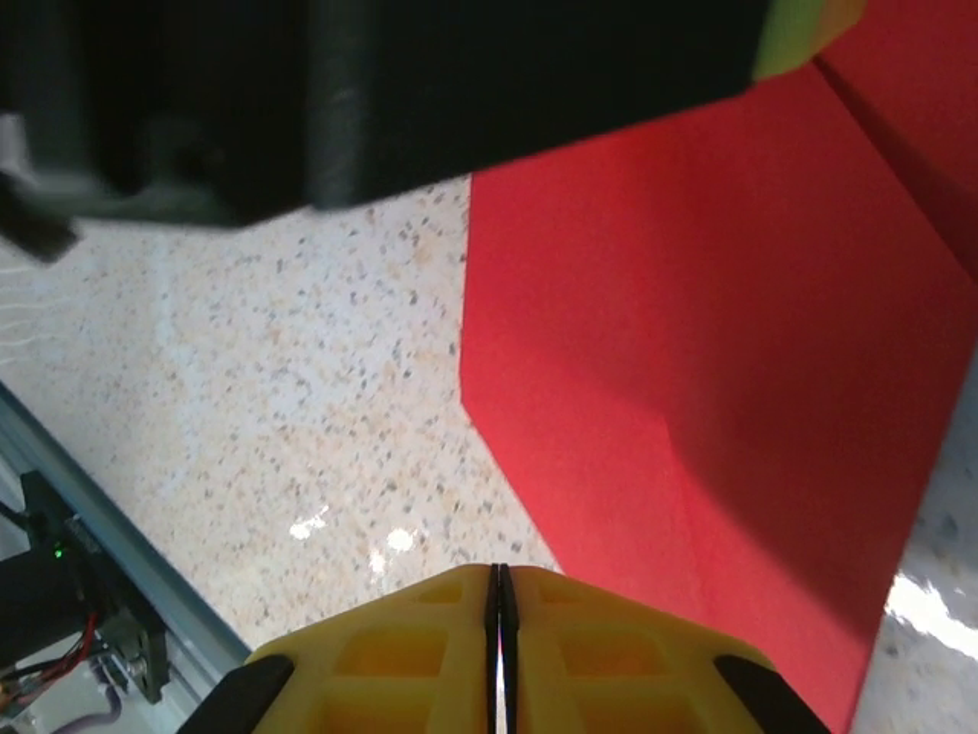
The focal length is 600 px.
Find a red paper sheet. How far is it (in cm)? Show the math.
Pixel: (722, 321)
Edges: (468, 282), (940, 438)
Apparent span = √((940 - 468)² + (438 - 282)²) = 497 px
Actual span ≈ 9.5 cm
Depth = focal length × actual span / apparent span = 600 × 9.5 / 497 = 11.5 cm
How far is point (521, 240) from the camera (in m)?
0.129
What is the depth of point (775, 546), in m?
0.110
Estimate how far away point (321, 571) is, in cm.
21.7
